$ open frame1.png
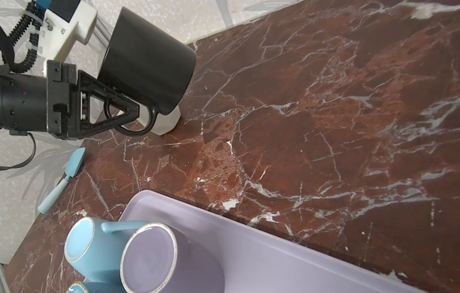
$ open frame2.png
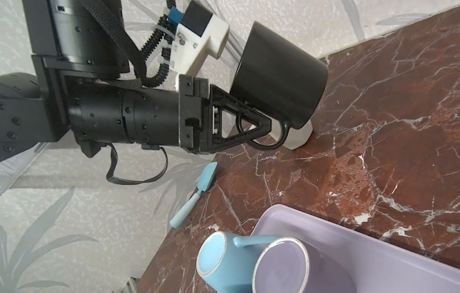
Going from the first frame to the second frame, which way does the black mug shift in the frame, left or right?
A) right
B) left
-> A) right
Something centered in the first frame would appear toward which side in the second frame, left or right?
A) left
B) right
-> B) right
